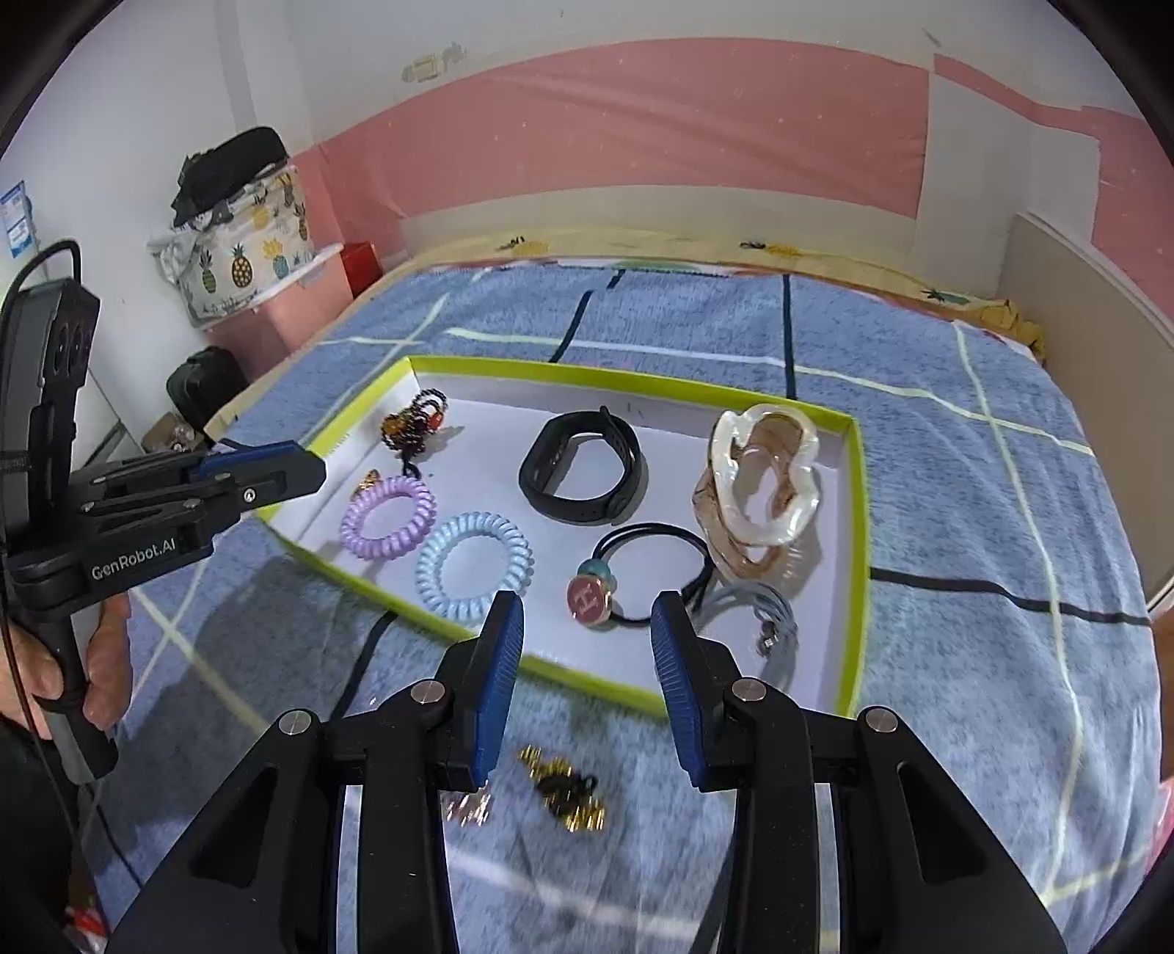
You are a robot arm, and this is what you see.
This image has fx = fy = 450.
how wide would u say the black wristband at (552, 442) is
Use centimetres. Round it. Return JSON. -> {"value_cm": 6}
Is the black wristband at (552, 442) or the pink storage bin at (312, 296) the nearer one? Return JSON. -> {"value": "black wristband"}
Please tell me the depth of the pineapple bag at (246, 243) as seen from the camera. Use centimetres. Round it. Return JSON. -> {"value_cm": 86}
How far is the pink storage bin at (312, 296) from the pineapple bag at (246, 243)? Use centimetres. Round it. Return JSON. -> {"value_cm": 30}
